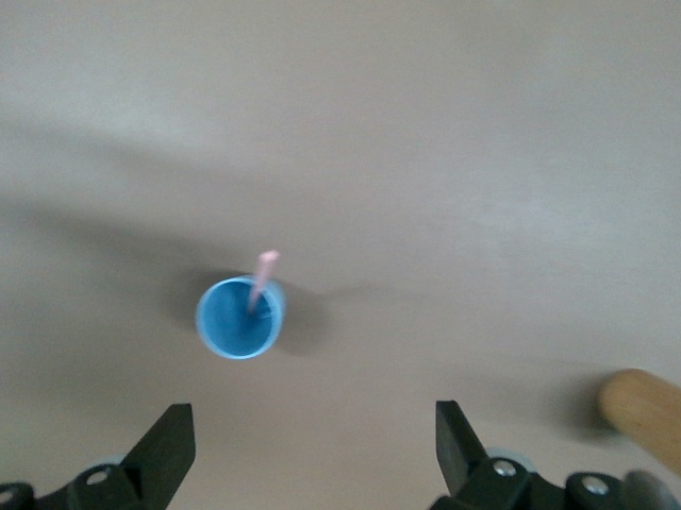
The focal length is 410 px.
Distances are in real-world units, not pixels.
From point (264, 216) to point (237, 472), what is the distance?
1.070ft

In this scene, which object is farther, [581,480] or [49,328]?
[49,328]

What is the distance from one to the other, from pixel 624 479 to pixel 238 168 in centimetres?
60.7

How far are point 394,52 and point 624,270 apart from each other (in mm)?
372

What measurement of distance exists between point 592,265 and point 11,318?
0.709 m

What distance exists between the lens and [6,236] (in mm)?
493

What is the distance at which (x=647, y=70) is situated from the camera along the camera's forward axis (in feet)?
1.516

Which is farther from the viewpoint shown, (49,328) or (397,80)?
(49,328)

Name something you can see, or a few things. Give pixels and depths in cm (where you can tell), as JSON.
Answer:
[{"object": "cup", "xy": [241, 319], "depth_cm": 47.8}, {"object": "chopstick", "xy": [261, 278]}]

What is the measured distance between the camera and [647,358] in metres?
0.496

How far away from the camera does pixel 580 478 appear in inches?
3.86

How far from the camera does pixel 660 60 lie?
0.461m

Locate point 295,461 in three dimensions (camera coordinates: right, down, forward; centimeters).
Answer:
(-6.0, 25.9, 51.6)

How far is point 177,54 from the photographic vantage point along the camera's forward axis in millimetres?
468

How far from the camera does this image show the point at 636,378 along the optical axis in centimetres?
47.6

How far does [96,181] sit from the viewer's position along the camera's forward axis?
0.485 m

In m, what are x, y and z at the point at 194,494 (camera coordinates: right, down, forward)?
(-0.191, 0.305, 0.523)
